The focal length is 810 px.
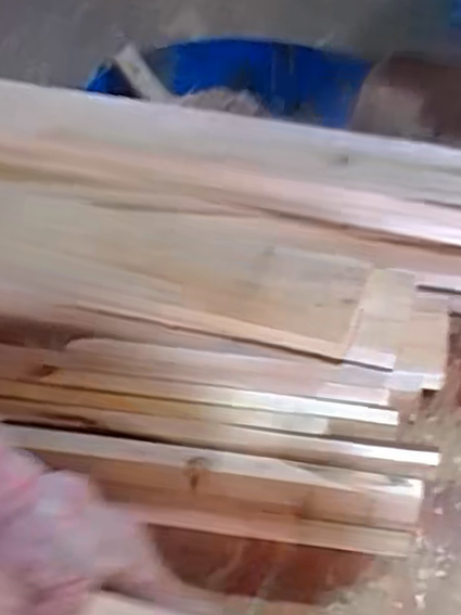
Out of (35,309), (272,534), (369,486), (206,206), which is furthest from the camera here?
(206,206)

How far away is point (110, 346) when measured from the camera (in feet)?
1.883

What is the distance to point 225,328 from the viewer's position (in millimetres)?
541

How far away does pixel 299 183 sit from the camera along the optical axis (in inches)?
24.57

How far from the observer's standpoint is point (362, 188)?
0.623 metres

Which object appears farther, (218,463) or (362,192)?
(362,192)

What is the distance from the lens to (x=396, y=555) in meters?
0.530

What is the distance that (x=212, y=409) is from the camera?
0.526 m

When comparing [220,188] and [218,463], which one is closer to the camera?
[218,463]

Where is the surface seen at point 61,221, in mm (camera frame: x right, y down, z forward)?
(-122, -62, 598)

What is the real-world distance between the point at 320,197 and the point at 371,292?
10.7 cm

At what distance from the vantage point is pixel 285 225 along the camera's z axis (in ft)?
2.200

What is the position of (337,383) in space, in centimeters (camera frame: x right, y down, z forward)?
(7.2, 5.1, 53.9)

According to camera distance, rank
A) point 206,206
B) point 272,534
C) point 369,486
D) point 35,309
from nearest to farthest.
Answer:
point 369,486, point 272,534, point 35,309, point 206,206

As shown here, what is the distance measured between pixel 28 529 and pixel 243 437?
0.523 ft

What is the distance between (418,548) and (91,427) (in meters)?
0.231

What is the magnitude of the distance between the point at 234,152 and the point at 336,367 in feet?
0.699

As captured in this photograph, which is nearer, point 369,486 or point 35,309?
point 369,486

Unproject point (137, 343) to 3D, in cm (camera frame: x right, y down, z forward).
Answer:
(-6.5, 2.5, 57.6)

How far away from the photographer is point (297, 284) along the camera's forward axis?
548mm

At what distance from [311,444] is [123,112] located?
35.5 cm

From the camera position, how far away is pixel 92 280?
1.847 feet

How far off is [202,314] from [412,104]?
635 mm
